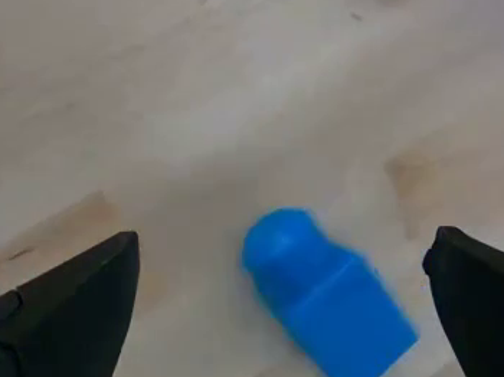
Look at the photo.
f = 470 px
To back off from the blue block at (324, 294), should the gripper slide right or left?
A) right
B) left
B) left

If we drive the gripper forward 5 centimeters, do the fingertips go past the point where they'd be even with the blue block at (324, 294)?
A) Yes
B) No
A) Yes

